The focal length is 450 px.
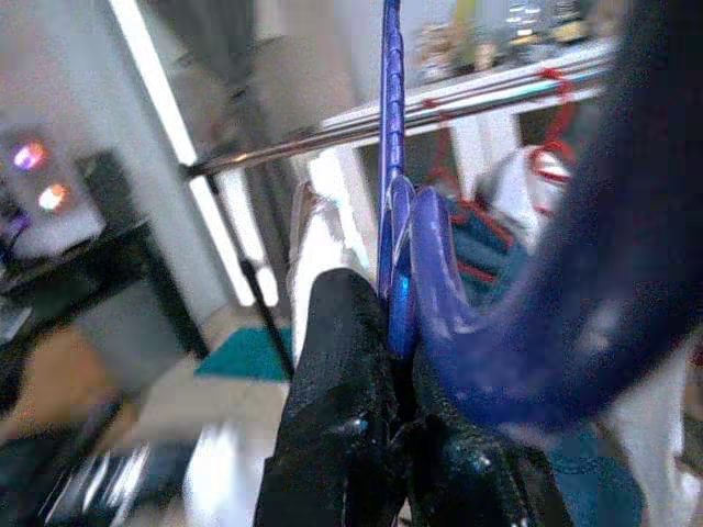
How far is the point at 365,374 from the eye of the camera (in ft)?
0.215

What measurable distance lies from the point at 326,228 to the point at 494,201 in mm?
212

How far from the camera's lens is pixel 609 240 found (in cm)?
5.2

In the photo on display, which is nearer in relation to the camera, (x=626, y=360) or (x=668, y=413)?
(x=626, y=360)

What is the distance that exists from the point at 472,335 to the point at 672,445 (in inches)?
18.54

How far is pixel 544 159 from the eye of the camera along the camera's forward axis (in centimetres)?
48.1

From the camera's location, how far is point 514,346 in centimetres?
6.1

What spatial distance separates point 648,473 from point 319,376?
53.2cm

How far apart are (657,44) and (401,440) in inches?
2.26

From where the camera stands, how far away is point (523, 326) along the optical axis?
6.1cm

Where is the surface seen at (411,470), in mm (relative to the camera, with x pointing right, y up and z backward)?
(9, -31, -67)

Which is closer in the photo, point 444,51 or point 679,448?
point 679,448

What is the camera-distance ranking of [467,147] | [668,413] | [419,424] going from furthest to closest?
[467,147]
[668,413]
[419,424]

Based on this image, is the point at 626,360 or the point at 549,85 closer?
the point at 626,360

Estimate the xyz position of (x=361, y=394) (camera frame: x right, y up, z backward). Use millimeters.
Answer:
(1, -19, -63)

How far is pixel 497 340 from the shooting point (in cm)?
6.4

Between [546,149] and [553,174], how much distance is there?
2.6 cm

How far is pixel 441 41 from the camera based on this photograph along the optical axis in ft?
3.559

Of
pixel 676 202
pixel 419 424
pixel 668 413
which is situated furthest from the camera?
pixel 668 413

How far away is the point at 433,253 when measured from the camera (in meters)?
0.070

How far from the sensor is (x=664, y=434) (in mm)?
421

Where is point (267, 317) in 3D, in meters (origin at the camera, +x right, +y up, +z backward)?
(-0.149, -0.096, -0.783)

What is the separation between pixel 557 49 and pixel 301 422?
1102mm
